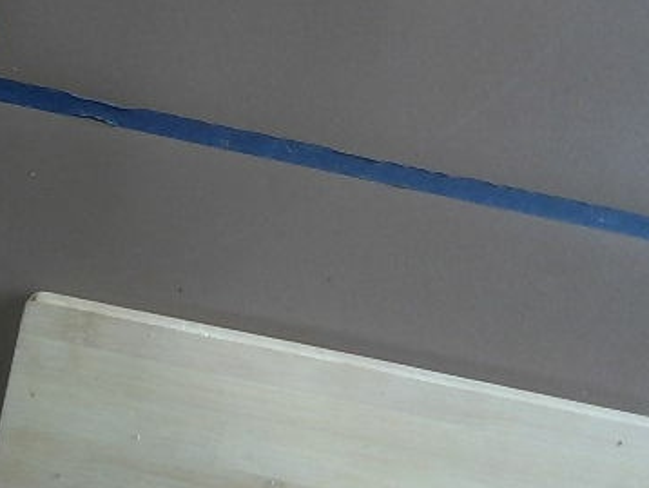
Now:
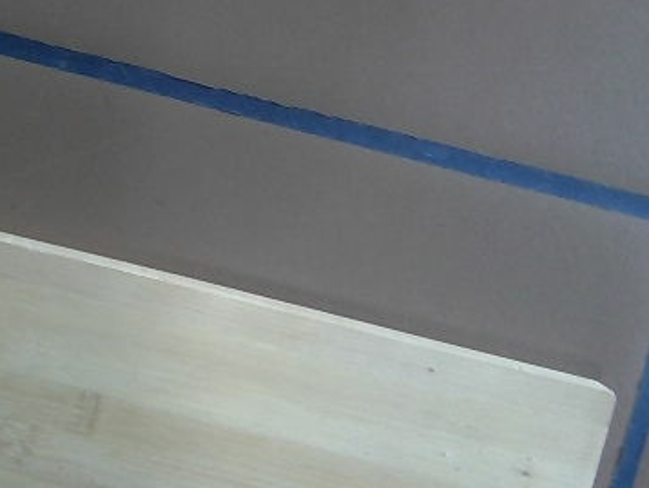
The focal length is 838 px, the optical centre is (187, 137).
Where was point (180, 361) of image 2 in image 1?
[363, 445]
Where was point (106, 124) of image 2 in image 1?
[272, 202]
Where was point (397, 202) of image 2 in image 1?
[573, 269]
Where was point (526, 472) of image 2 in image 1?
out of view
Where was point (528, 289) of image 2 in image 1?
out of view
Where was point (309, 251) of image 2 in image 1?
[484, 323]
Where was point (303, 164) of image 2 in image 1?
[475, 235]
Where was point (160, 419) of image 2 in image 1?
out of view
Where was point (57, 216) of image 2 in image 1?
[225, 299]
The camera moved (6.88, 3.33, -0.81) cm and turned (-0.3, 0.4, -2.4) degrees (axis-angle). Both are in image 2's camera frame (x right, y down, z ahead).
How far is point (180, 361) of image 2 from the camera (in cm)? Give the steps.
In image 1: (363, 445)
Lens distortion: small
Without the rotation = (363, 445) rotated by (0.3, -0.4, 2.4) degrees = (344, 447)
Disparity in x = 344 − 180 = 164 px
Pixels from centre = 344 − 187 = 157 px
Depth = (focal length × move right − pixels from centre × move ahead) / disparity = (838 × 6.88 − 157 × (-0.81)) / 164 = (5765.44 − (-127.17)) / 164 = 5892.61 / 164 = 35.9 cm
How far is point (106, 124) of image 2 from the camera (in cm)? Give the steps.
In image 1: (272, 202)
Lens distortion: small
Without the rotation = (272, 202) rotated by (0.3, -0.4, 2.4) degrees = (263, 201)
Disparity in x = 263 − 106 = 157 px
Pixels from centre = 263 − 187 = 76 px
Depth = (focal length × move right − pixels from centre × move ahead) / disparity = (838 × 6.88 − 76 × (-0.81)) / 157 = (5765.44 − (-61.56)) / 157 = 5827 / 157 = 37.1 cm
